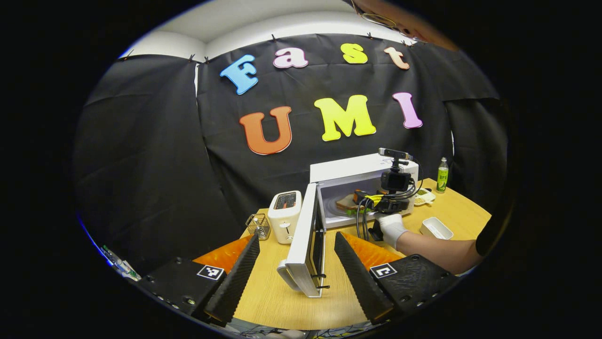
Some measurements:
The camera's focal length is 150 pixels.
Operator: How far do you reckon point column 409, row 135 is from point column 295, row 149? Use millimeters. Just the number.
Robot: 726
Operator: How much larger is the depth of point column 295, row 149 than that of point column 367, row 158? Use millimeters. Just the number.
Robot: 191
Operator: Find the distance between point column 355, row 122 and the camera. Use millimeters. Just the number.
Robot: 773
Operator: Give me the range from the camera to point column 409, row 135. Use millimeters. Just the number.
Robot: 735
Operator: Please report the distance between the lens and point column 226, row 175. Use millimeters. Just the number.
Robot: 831
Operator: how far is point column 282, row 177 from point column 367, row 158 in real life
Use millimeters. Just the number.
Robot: 463
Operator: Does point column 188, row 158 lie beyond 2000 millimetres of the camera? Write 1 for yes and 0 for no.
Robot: 0
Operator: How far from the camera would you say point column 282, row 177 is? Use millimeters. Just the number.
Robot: 838
